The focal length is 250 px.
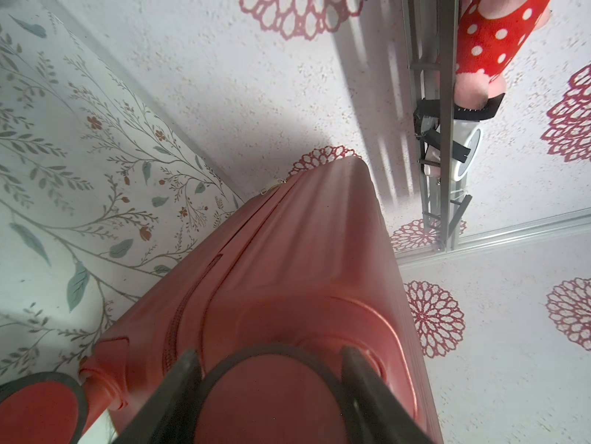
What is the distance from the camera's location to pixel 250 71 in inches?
14.09

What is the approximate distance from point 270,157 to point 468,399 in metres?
0.74

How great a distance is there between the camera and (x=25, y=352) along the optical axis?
0.16 metres

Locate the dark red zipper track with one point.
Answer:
(174, 326)

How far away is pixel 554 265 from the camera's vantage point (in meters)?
0.71

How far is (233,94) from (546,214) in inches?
32.49

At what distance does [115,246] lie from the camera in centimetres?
23.9

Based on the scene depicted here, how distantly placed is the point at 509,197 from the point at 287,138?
0.56 m

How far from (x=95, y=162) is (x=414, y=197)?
0.61 metres

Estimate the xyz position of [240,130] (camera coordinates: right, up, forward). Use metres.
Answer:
(-0.099, 0.152, 0.431)

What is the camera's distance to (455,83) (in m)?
0.27

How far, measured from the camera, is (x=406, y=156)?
511 millimetres

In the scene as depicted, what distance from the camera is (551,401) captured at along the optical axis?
1.993 ft

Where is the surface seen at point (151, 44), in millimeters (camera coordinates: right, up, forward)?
(-192, 221, 314)

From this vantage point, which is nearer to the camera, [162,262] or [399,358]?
[399,358]

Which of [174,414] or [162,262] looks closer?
[174,414]

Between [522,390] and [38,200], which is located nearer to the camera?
[38,200]

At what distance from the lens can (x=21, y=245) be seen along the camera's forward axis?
173mm
